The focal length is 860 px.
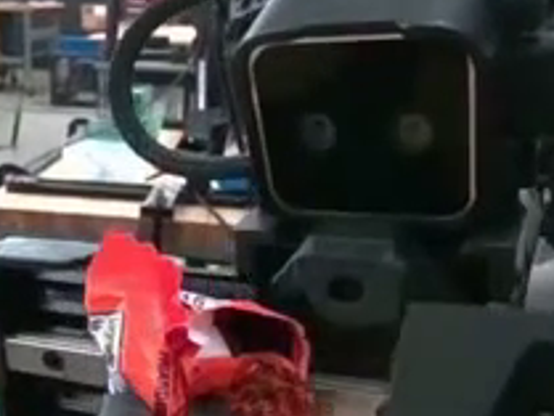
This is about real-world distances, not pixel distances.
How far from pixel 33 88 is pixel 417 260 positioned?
589.3 cm

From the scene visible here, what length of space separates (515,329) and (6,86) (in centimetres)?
598.9

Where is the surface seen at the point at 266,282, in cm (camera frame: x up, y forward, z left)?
(-1.7, 19.6, 0.3)

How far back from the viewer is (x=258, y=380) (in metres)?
0.106

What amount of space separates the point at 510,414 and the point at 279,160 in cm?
7.4

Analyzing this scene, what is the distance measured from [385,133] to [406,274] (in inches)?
1.14

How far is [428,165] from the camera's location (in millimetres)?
188

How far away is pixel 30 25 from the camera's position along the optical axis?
557.8 cm

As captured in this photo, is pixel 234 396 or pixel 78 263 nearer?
pixel 234 396

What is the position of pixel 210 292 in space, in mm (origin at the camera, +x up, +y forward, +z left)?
(-18, 188, 15)

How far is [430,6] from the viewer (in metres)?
0.176

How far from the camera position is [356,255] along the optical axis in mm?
188

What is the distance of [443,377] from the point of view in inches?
6.06

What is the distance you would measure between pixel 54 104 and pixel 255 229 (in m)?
5.780

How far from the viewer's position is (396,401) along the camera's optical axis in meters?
0.154

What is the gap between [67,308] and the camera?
8.14 inches

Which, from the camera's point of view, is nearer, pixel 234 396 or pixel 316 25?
pixel 234 396

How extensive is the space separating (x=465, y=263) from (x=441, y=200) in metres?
0.014

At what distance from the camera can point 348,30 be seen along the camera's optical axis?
17.7 centimetres

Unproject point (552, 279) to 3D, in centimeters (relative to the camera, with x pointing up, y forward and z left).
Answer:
(-15.5, 193.5, -55.4)
